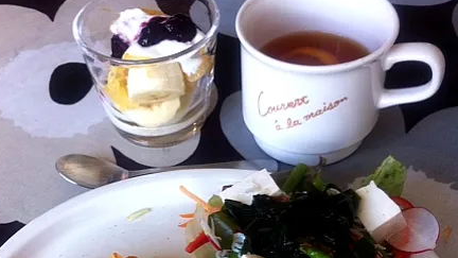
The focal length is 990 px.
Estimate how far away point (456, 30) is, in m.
0.60
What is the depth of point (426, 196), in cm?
51.1
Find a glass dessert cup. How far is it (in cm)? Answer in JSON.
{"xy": [156, 75], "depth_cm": 51.1}
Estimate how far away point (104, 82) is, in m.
0.54
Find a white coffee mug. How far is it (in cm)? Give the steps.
Pixel: (322, 90)
Edges: (254, 137), (388, 1)
Size in pixels = √((388 - 254)² + (137 - 1)²) = 191 px
Real size ≈ 9.6 cm
Distance = focal length × real size / size in pixels = 990 × 9.6 / 191 = 49.8 cm
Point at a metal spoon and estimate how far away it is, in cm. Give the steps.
Pixel: (116, 173)
Edges: (58, 171), (277, 165)
Size in pixels = √((277 - 58)² + (171 - 165)²) = 219 px
Real size ≈ 11.7 cm
Distance = focal length × real size / size in pixels = 990 × 11.7 / 219 = 52.9 cm
